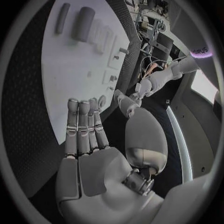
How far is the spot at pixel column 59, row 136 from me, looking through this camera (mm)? I'd estimate 162 millimeters.
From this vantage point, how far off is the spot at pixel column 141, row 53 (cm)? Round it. Approximately 99 centimeters.
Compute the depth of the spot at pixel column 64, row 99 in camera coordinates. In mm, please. It's 137 millimeters away.
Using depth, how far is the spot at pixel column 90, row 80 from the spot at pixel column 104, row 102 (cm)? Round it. approx 16 centimeters
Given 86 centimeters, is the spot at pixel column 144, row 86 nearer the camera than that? Yep.
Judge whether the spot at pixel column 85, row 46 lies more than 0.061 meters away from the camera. Yep.
